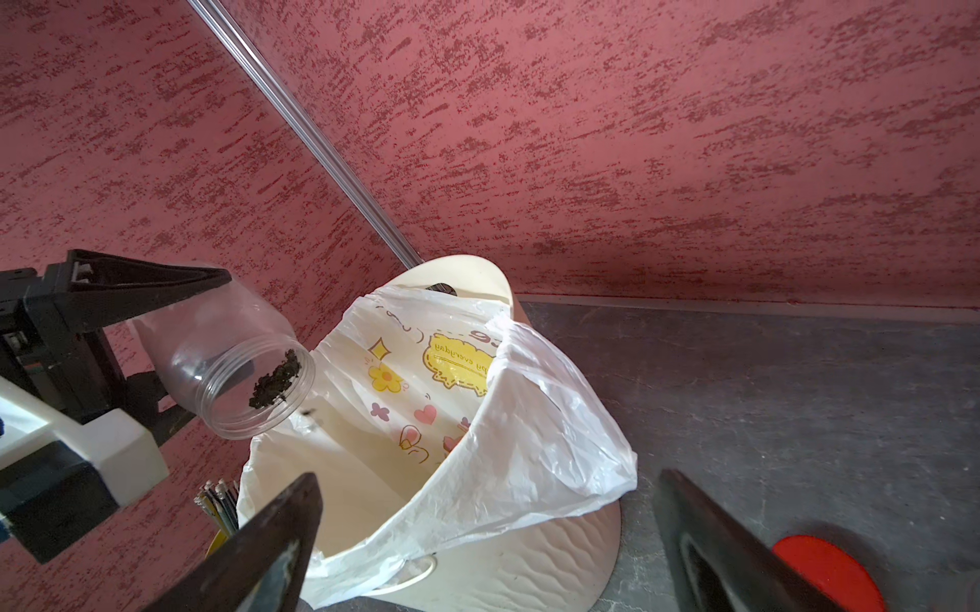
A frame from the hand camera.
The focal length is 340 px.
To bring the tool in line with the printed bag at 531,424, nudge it right.
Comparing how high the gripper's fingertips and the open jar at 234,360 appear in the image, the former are lower.
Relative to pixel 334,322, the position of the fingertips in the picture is lower.
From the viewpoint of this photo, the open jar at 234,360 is 204 mm away.
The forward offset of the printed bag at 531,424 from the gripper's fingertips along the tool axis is 83 mm.
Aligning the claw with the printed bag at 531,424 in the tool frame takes 26 mm to the right and 59 mm down.
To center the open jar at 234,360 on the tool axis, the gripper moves 150 mm to the left and 33 mm down.
